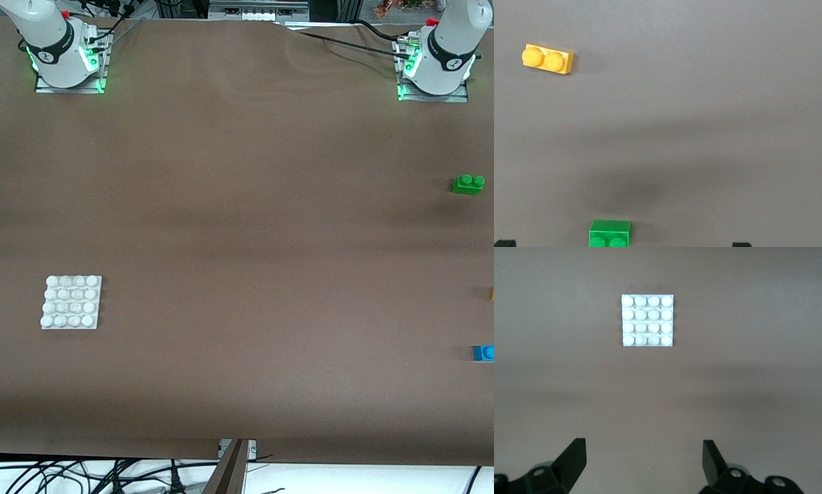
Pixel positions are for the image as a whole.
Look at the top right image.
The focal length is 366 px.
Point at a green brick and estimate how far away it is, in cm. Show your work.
Position in the image: (610, 237)
Edges: (588, 237), (630, 237)
Size in pixels = 630 - 588 = 42 px
Actual size ≈ 6.6 cm
Depth = focal length · actual size / size in pixels = 366 · 6.6 / 42 = 57.5 cm
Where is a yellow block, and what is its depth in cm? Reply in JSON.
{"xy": [547, 58], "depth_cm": 51.2}
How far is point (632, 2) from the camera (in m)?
0.540
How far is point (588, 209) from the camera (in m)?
0.596
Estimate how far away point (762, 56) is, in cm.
54.9
